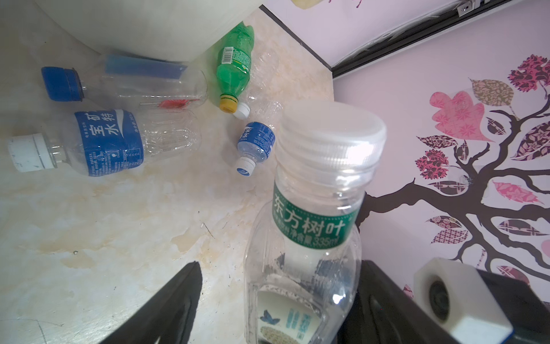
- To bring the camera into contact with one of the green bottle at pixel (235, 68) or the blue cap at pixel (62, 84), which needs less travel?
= the blue cap
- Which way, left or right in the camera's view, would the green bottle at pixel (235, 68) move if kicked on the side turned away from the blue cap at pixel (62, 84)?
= left
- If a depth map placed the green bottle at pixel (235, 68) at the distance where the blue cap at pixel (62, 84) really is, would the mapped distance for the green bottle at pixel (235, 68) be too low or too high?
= too low
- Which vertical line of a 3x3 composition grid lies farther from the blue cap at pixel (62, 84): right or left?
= right
